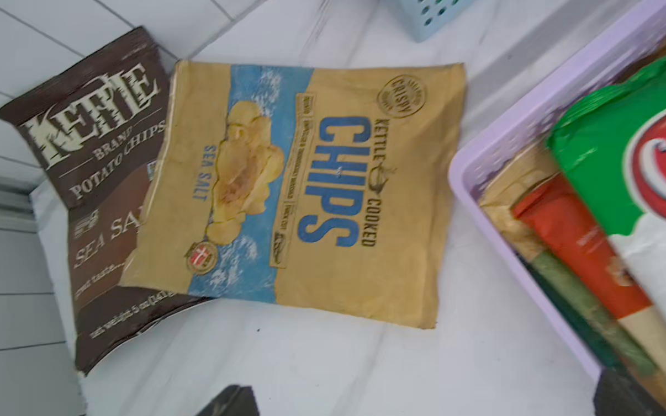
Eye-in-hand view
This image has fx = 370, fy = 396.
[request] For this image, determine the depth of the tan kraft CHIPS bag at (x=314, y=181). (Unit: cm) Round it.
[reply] 33 centimetres
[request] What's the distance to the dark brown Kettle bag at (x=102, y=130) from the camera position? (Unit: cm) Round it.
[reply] 44 centimetres
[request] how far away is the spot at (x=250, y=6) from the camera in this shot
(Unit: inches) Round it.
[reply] 17 inches
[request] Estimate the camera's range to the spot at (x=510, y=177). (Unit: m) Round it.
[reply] 0.25 metres
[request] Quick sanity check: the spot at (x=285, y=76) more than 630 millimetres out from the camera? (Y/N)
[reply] N
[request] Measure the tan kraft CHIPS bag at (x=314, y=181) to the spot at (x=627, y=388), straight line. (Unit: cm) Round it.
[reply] 28 centimetres
